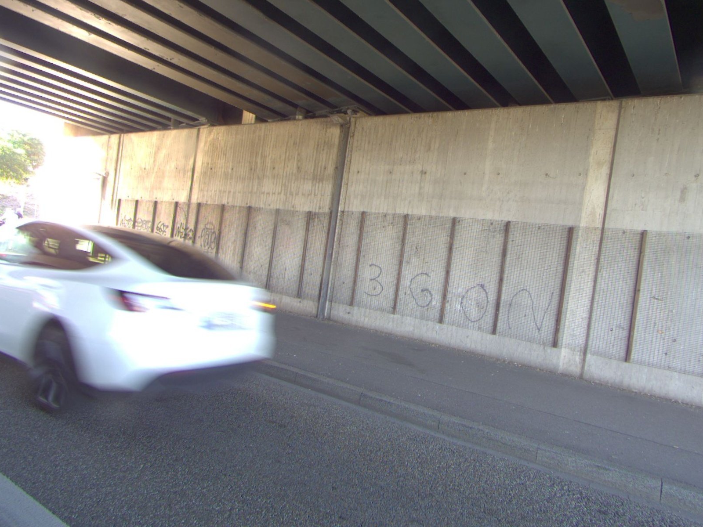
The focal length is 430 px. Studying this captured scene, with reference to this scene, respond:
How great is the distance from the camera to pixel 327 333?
8341mm

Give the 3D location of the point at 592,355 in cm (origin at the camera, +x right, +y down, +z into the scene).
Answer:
(392, 145, 677)

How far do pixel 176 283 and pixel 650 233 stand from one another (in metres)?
6.71

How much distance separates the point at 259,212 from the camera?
37.4ft

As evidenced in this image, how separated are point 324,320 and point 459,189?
13.3 feet

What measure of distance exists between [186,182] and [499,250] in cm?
958

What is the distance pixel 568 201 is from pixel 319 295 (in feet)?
18.2

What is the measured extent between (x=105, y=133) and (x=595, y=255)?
18.6 metres

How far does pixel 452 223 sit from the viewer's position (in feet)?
27.4

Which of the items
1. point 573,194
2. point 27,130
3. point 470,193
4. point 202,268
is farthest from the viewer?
point 27,130

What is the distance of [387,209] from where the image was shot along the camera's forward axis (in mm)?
9182

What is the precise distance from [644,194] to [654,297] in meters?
1.55

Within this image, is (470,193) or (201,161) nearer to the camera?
(470,193)

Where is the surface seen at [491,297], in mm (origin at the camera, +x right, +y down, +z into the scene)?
(2560, 601, 7779)

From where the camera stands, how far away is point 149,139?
47.7 feet

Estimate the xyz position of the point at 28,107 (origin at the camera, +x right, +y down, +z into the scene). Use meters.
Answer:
(-11.50, -5.36, 16.48)

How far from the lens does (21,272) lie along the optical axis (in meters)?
4.39

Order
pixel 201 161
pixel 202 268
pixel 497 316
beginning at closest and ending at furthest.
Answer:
1. pixel 202 268
2. pixel 497 316
3. pixel 201 161

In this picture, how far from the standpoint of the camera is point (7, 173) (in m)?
60.6

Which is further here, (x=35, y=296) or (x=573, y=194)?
(x=573, y=194)

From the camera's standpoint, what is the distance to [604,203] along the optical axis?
6.90 m

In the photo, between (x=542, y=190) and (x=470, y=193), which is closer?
(x=542, y=190)

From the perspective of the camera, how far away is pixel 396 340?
8.40 m
